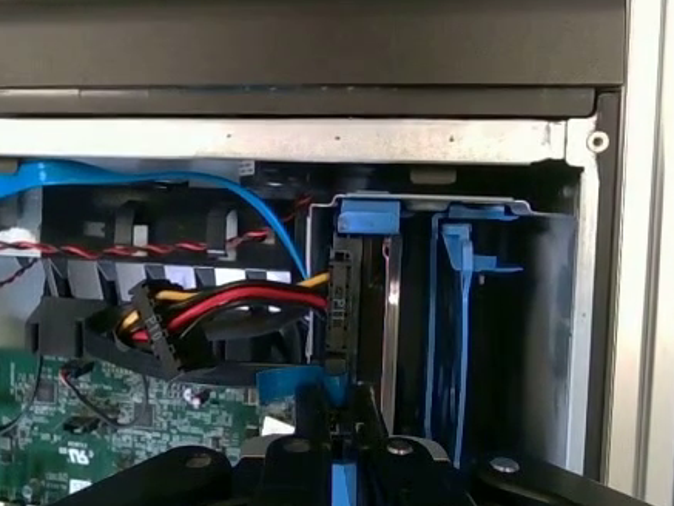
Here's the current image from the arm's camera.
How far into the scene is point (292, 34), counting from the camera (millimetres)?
In camera coordinates, point (292, 34) has a depth of 153 millimetres.
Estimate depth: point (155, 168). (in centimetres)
The camera sees point (155, 168) at a depth of 19 centimetres.
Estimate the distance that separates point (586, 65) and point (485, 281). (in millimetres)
The distance from point (586, 65) to point (485, 281) is 81 millimetres.
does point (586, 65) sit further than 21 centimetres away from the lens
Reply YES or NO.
NO
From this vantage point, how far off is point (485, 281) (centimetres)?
Measured from the camera, point (485, 281) is 21 centimetres away.
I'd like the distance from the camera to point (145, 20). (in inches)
The z-distance from the camera to point (145, 20) is 6 inches.
